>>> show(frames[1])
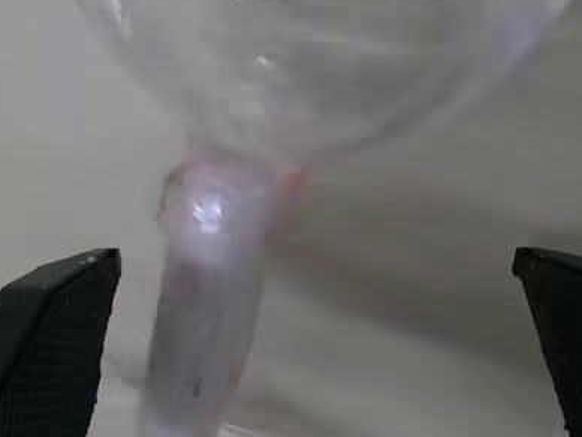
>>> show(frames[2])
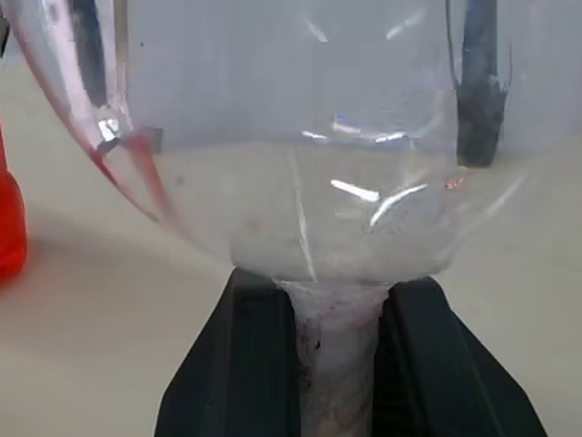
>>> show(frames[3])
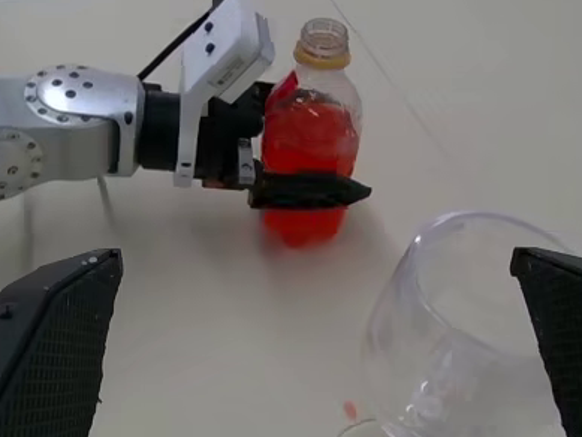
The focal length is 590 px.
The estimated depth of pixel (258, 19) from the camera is 31.0 centimeters.
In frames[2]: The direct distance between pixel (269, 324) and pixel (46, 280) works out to 18.7 centimeters.
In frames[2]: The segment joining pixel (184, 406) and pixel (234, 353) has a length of 0.8 centimeters.
